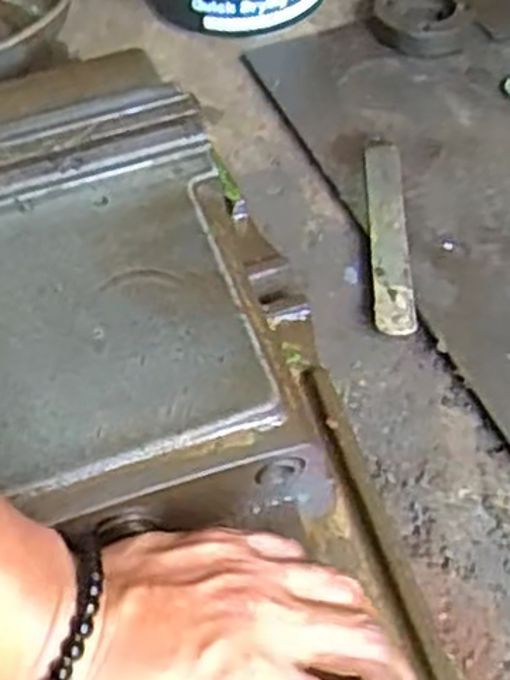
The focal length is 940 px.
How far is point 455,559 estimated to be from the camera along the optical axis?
1.674ft

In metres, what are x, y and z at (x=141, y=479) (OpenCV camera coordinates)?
(-0.048, 0.059, 0.402)

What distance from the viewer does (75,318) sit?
17.72 inches

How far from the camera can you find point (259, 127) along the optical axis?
28.67 inches

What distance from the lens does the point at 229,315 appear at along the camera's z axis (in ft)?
1.460

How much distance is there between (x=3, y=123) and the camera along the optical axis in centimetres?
53.6

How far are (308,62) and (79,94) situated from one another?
0.921 feet

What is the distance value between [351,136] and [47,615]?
477mm

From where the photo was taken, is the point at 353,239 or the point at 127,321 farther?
the point at 353,239

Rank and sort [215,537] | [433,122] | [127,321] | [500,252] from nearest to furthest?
[215,537], [127,321], [500,252], [433,122]

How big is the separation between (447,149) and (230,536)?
420mm

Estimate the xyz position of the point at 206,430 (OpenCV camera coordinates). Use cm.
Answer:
(-2.1, 3.9, 41.0)

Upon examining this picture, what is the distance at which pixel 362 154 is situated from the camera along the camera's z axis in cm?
69.8

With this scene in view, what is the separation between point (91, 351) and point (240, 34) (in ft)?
1.484

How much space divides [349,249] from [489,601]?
251 mm

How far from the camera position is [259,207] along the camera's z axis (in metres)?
0.700

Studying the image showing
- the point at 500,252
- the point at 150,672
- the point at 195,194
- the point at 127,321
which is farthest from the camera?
the point at 500,252

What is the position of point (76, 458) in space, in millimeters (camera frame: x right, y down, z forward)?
(-76, 50, 404)

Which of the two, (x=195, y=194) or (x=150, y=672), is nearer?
(x=150, y=672)

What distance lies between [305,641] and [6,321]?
0.698 ft

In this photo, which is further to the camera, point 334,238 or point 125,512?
point 334,238

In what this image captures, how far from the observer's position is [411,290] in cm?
60.3

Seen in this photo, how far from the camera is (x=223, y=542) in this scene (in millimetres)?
363
